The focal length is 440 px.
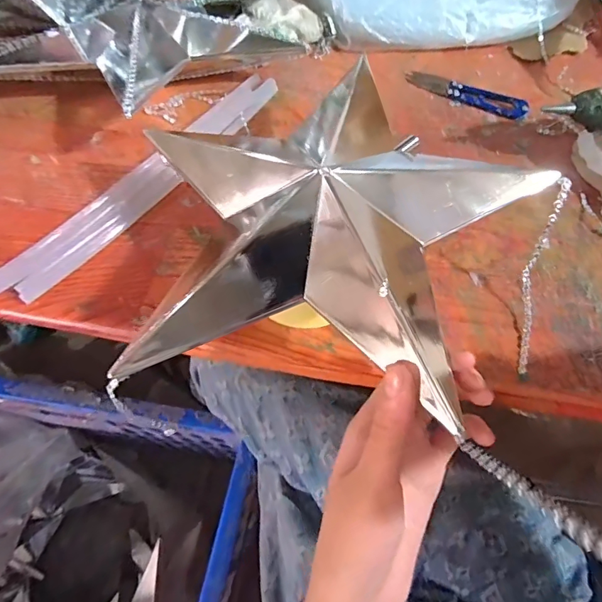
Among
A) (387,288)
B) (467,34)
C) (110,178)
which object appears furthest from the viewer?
(467,34)

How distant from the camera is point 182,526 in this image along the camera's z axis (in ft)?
2.851

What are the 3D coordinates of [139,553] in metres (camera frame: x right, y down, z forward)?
(-0.269, 0.432, 0.883)

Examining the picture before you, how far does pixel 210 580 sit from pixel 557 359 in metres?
0.443

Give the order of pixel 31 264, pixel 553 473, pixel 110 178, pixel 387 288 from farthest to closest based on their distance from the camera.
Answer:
pixel 553 473, pixel 110 178, pixel 31 264, pixel 387 288

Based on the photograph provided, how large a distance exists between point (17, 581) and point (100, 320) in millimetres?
743

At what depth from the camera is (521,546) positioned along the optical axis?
34.2cm

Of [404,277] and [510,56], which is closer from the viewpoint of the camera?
[404,277]

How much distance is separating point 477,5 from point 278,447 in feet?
1.491

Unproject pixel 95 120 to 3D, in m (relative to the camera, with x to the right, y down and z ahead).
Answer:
(-0.174, -0.161, 0.397)

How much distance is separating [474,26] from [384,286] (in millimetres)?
360

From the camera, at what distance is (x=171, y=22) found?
1.236 ft

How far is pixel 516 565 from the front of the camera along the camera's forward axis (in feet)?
1.108

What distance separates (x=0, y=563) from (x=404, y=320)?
76.2 centimetres

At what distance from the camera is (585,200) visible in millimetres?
333

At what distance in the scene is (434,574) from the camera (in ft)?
1.185

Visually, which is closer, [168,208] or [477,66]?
[168,208]

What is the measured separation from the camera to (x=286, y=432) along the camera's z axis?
375 mm

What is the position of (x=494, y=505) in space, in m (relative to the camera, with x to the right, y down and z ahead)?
(0.157, 0.159, 0.354)

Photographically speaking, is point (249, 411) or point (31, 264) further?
point (249, 411)

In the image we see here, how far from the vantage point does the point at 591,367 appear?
0.273m

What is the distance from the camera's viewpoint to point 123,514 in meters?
1.055

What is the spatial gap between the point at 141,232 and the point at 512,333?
0.276 meters
